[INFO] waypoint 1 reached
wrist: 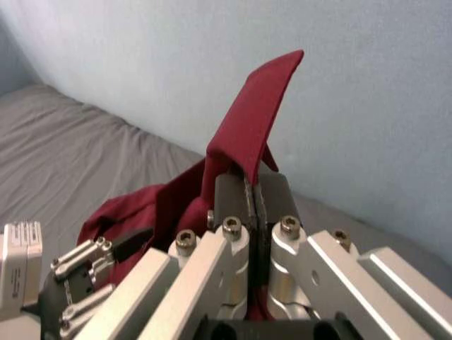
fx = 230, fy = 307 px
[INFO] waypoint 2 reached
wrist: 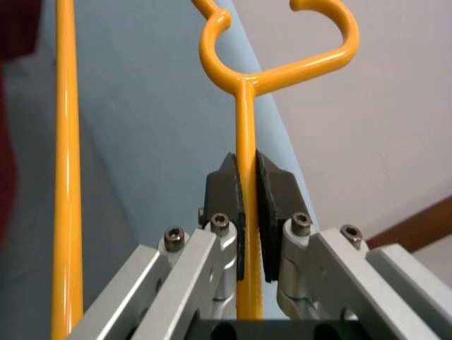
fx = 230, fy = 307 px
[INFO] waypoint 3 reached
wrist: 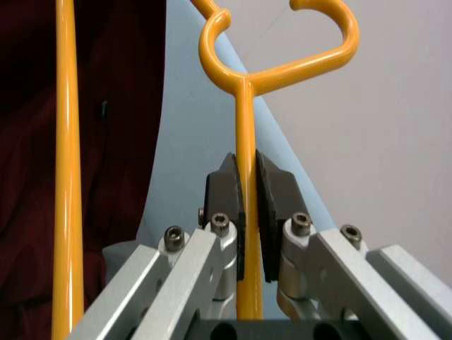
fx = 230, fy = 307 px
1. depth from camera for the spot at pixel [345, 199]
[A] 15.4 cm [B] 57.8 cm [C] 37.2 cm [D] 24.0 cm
[B] 57.8 cm
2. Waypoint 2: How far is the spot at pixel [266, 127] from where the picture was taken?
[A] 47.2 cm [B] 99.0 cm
[A] 47.2 cm
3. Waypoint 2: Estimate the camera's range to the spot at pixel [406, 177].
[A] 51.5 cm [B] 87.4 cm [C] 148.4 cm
[A] 51.5 cm
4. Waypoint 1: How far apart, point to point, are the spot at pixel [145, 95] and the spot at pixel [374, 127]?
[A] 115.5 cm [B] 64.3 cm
[B] 64.3 cm
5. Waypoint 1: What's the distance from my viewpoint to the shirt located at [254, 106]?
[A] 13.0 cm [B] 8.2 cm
[A] 13.0 cm
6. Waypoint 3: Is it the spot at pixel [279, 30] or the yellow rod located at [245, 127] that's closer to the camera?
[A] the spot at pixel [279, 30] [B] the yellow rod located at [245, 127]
[B] the yellow rod located at [245, 127]
